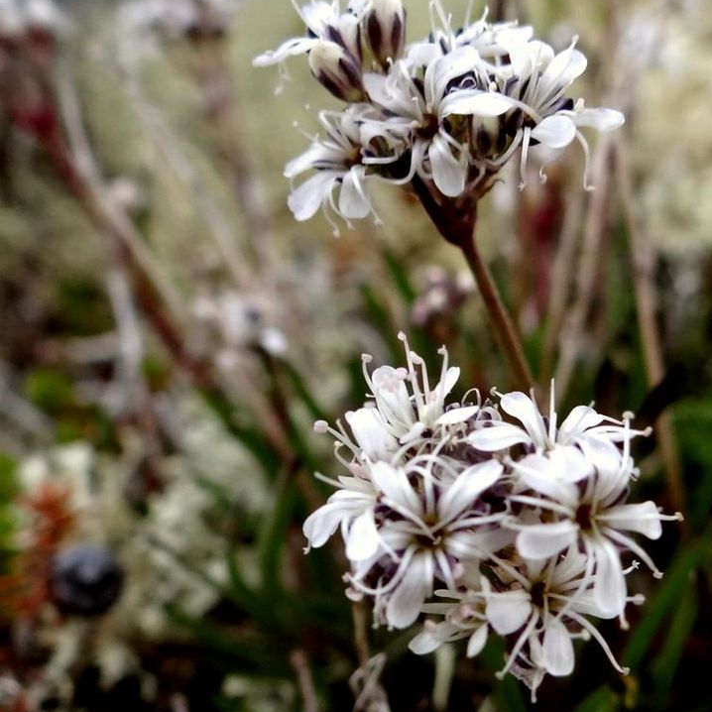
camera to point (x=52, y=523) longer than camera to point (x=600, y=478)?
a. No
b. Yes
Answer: b. Yes
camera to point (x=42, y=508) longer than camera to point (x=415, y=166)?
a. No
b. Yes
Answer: b. Yes
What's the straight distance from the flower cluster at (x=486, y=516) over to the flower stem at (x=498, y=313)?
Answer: 20 mm
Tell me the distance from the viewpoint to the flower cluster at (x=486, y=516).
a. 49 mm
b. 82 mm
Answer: b. 82 mm
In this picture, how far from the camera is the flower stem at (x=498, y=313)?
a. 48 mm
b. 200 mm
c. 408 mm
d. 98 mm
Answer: d. 98 mm
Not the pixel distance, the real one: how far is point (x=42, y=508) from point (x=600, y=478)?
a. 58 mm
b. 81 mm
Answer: b. 81 mm
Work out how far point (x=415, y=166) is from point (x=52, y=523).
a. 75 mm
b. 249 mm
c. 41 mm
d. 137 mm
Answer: a. 75 mm
